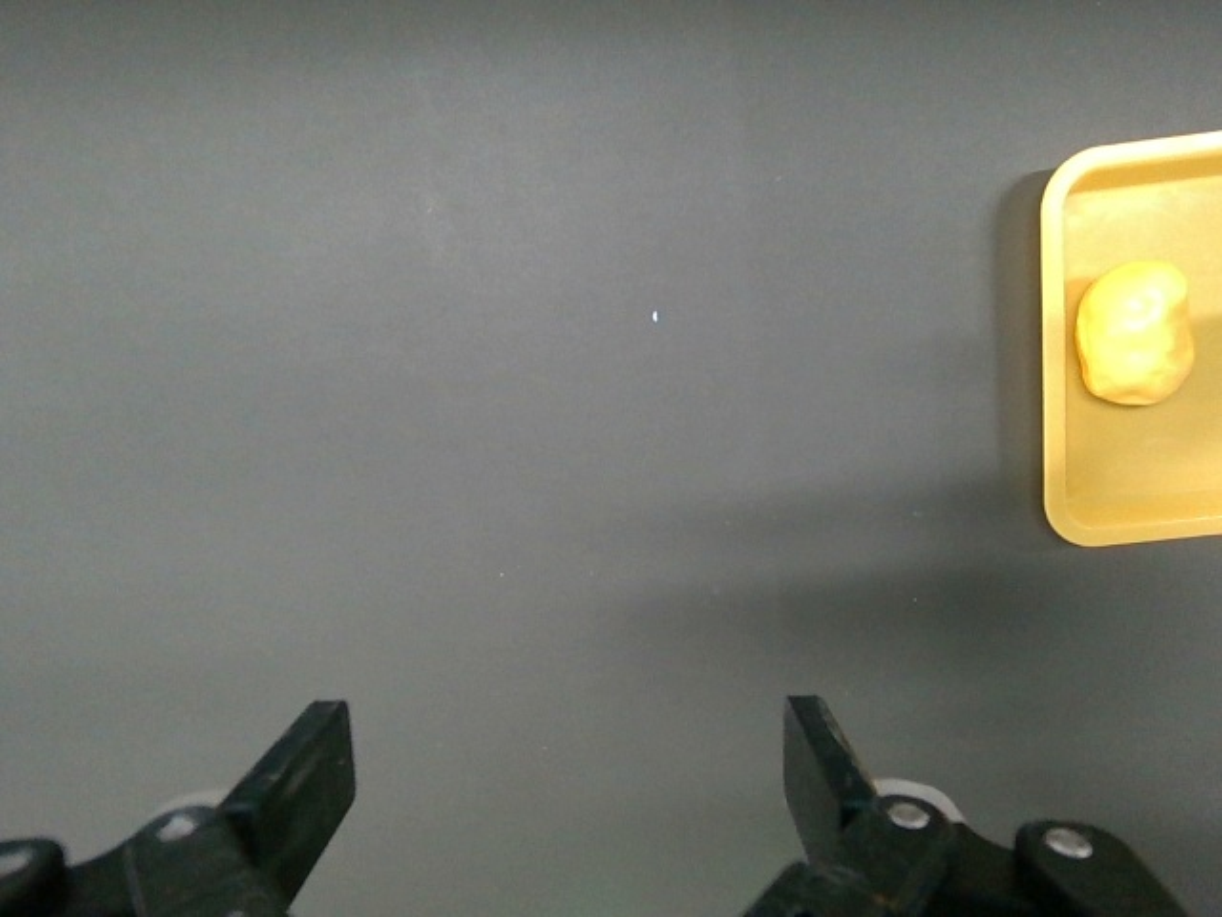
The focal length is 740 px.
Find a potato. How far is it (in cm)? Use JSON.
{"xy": [1135, 333], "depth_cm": 46.1}
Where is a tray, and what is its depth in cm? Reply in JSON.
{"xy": [1064, 363], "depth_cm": 49.7}
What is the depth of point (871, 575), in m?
0.542
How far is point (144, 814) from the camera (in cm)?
59.0
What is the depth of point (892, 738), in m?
0.563
